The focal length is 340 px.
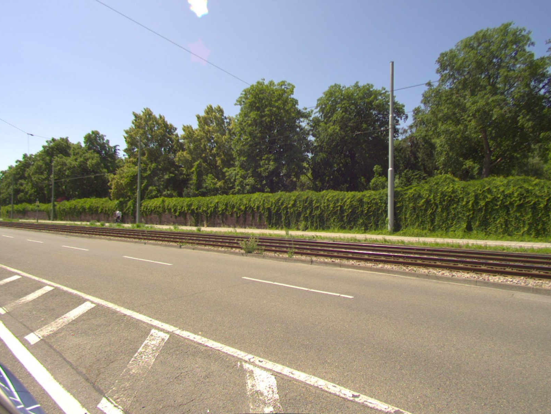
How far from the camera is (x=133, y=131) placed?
47.1 m

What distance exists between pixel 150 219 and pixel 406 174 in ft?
100

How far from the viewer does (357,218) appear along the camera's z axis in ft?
75.0

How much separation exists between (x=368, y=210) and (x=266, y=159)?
1218cm

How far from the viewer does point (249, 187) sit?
31315mm

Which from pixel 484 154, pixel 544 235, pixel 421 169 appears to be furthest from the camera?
pixel 421 169

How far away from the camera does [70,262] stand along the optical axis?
34.8 ft

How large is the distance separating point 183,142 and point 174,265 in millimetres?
38021

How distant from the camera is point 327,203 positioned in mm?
24269

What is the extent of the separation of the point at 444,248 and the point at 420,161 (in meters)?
27.8

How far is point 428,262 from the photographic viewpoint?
11167mm

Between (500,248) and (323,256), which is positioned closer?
(323,256)

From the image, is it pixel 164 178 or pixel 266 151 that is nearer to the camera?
pixel 266 151

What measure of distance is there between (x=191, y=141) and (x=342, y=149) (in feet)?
68.5

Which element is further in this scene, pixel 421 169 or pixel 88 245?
pixel 421 169

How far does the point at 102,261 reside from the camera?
35.9ft

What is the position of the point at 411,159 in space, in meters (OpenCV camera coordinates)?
(16.25, -5.50, 41.05)

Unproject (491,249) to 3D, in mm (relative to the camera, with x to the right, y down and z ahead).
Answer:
(8554, 1639, 13511)

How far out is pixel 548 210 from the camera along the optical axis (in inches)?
642

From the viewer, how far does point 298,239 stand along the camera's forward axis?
19.5 meters

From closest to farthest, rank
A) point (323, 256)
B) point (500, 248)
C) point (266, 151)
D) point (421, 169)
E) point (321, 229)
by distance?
point (323, 256) < point (500, 248) < point (321, 229) < point (266, 151) < point (421, 169)

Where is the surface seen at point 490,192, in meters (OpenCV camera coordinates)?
(11.21, -0.73, 17.81)

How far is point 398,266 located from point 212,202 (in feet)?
81.4
